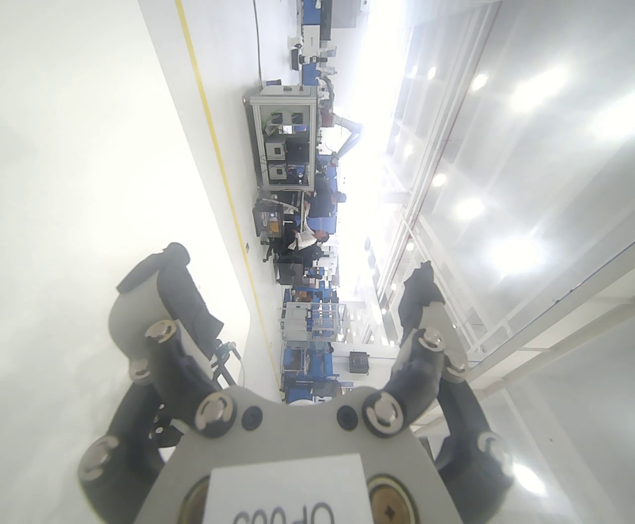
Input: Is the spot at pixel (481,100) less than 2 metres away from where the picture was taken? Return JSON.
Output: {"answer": false}
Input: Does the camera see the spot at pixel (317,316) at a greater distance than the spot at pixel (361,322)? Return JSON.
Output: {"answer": false}
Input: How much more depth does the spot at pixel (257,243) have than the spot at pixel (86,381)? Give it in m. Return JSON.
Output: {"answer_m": 3.36}
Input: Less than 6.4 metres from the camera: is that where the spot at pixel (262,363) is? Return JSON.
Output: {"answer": true}
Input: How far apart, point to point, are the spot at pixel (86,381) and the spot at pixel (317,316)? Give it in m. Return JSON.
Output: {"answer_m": 6.78}
